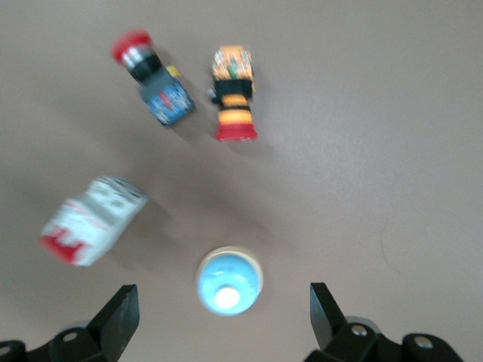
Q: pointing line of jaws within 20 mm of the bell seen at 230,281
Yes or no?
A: No
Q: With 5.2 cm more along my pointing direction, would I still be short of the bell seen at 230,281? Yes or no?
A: Yes
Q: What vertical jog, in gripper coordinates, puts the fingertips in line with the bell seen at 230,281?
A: Down 43 mm
